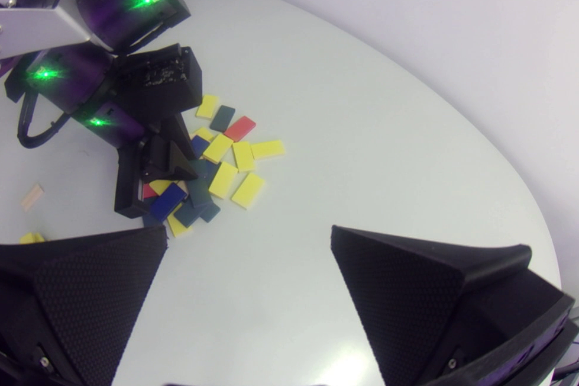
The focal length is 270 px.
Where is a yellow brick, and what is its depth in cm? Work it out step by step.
Location: (245, 195)
Endpoints: (239, 204), (258, 175)
Apparent size = √((258 − 239)² + (204 − 175)²) = 35 px
Actual size ≈ 4.0 cm
Distance from the camera = focal length × actual size / apparent size = 270 × 4.0 / 35 = 30.9 cm
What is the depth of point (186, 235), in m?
0.28
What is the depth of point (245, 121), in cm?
35.9
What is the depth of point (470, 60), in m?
0.38
